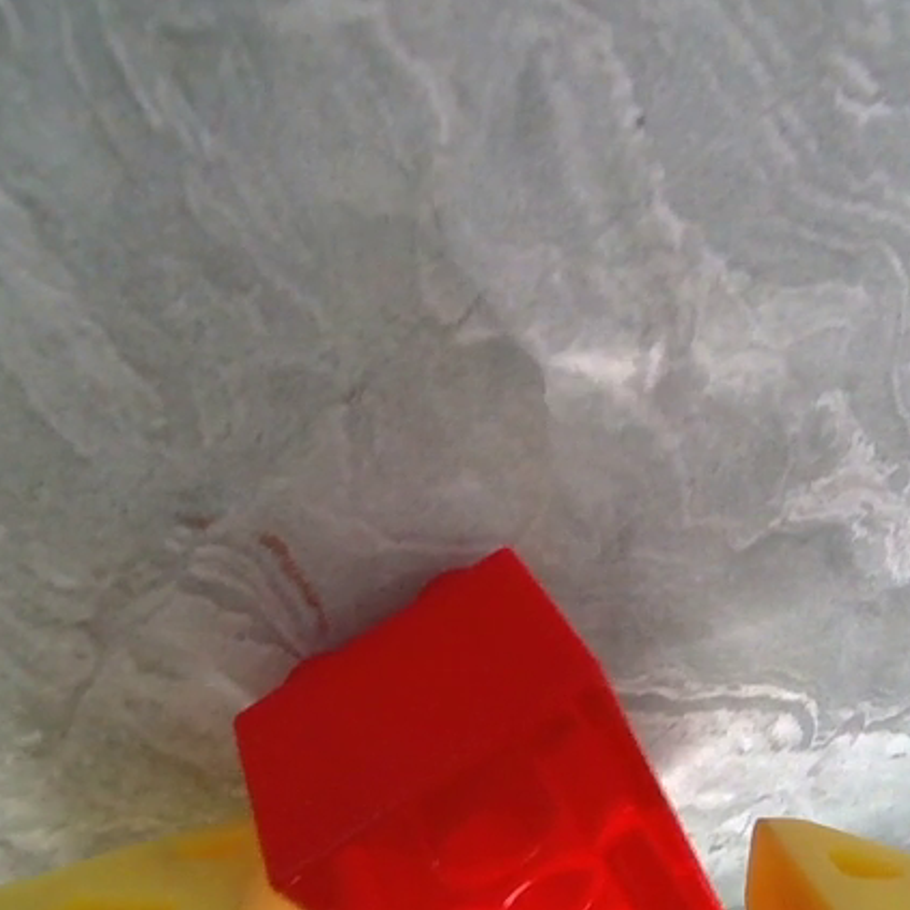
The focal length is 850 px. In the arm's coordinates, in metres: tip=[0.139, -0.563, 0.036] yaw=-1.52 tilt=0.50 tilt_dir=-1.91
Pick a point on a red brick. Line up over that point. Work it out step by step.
Red brick: at (470, 803)
Going straight down, the gripper lands at: (491, 798)
Offset right in the image ~ -0.007 m
Offset up in the image ~ 0.016 m
Image right, in the arm's axes = (cos(yaw), sin(yaw)) = (cos(-1.52), sin(-1.52)) = (0.051, -0.999)
Image up, in the arm's axes = (-sin(yaw), cos(yaw)) = (0.999, 0.051)
Move = offset right * image right + offset up * image up = -0.007 * (0.051, -0.999) + 0.016 * (0.999, 0.051) = (0.016, 0.008) m
Goal = tip + move = (0.139, -0.563) + (0.016, 0.008) = (0.155, -0.555) m
Distance to move = sqrt(0.016**2 + 0.008**2) = 0.018 m
Lined up to begin with (within 0.02 m)? 0.018 < 0.02, so yes
